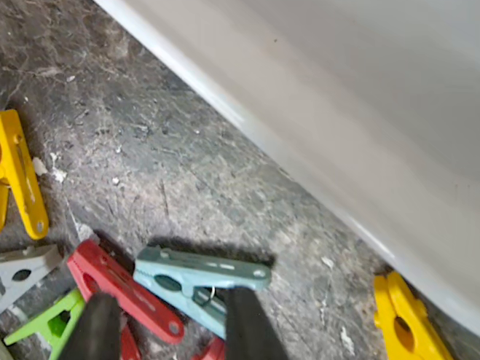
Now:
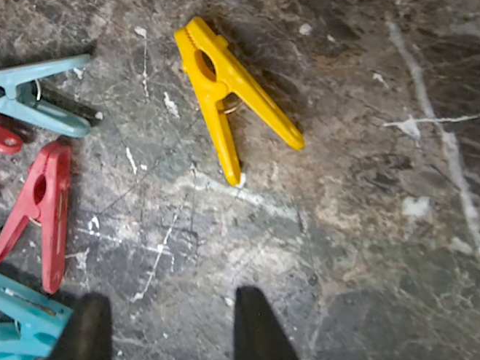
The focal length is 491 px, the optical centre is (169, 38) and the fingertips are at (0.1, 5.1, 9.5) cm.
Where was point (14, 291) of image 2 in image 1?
out of view
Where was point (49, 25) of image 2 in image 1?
[230, 225]
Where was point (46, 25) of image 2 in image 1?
[227, 225]
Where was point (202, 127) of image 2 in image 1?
out of view
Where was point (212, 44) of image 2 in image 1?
[412, 311]
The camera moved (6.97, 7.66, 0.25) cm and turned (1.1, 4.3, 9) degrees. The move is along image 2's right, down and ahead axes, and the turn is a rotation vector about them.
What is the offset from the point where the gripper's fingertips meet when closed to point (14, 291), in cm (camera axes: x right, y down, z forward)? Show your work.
Match in image 1: out of view, so can't triangulate
Depth ≈ 20.6 cm
Right of the camera ≈ -6.5 cm
Down from the camera ≈ 9.9 cm
From the fingertips = (right, down, depth) - fingertips = (-6.5, 9.9, 20.6) - (0.1, 5.1, 9.5) = (-6.6, 4.8, 11.1) cm
If I closed now, would that point be between the fingertips? no
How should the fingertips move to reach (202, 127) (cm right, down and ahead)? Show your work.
Match in image 1: out of view, so can't triangulate
Depth ≈ 18.6 cm
Right of the camera ≈ 1.3 cm
Down from the camera ≈ 3.2 cm
From the fingertips = (right, down, depth) - fingertips = (1.3, 3.2, 18.6) - (0.1, 5.1, 9.5) = (1.2, -1.9, 9.1) cm
If I closed now, would that point be between the fingertips? no
